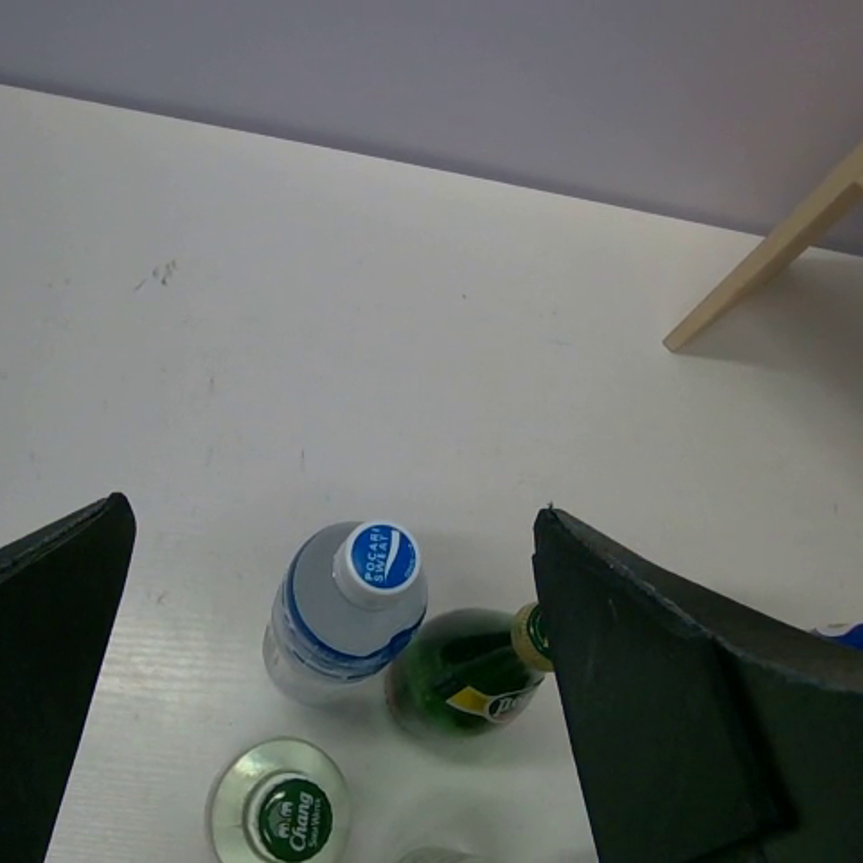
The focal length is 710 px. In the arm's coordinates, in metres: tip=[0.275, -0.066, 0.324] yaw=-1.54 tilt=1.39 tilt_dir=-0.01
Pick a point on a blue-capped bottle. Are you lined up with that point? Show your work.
Blue-capped bottle: pixel (351, 594)
Spot straight below the gripper: (236, 714)
Gap right in the image ≈ 0.028 m
Gap up in the image ≈ 0.019 m
Image right, in the arm's axes = (cos(yaw), sin(yaw)) = (cos(-1.54), sin(-1.54)) = (0.031, -1.000)
Image up, in the arm's axes = (-sin(yaw), cos(yaw)) = (1.000, 0.031)
Move = gap right * image right + gap up * image up = 0.028 * (0.031, -1.000) + 0.019 * (1.000, 0.031) = (0.020, -0.027) m
New position = tip + move = (0.275, -0.066) + (0.020, -0.027) = (0.295, -0.093) m
Length of the move = sqrt(0.020^2 + (-0.027)^2) = 0.034 m
Lined up (within 0.02 m)? 0.034 >= 0.02, so no
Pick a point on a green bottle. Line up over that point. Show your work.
Green bottle: pixel (475, 664)
Spot straight below the gripper: (236, 714)
Gap right in the image ≈ 0.101 m
Gap up in the image ≈ 0.010 m
Image right, in the arm's axes = (cos(yaw), sin(yaw)) = (cos(-1.54), sin(-1.54)) = (0.031, -1.000)
Image up, in the arm's axes = (-sin(yaw), cos(yaw)) = (1.000, 0.031)
Move = gap right * image right + gap up * image up = 0.101 * (0.031, -1.000) + 0.010 * (1.000, 0.031) = (0.013, -0.101) m
New position = tip + move = (0.275, -0.066) + (0.013, -0.101) = (0.288, -0.167) m
Length of the move = sqrt(0.013^2 + (-0.101)^2) = 0.102 m
Lined up already (within 0.02 m)? 0.102 >= 0.02, so no
